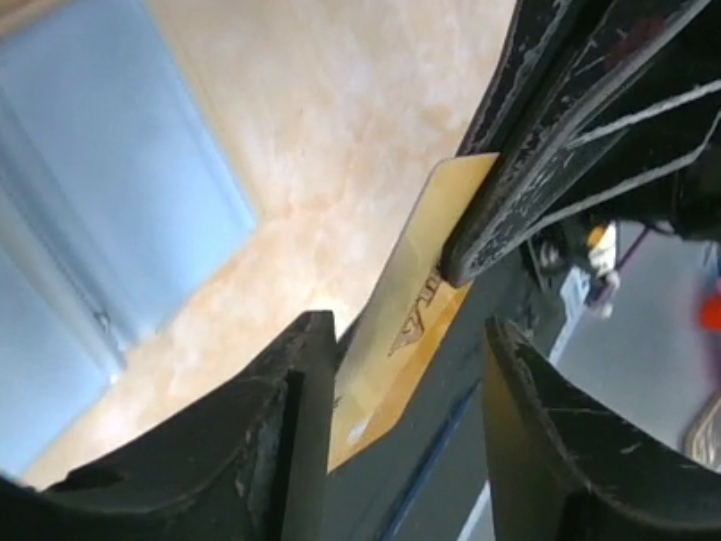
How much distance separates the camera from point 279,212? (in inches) 12.1
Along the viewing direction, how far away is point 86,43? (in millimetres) 229
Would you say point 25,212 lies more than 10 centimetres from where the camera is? Yep
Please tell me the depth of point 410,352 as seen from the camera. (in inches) 7.0
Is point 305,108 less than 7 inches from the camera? Nope
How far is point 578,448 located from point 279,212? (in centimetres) 23.5
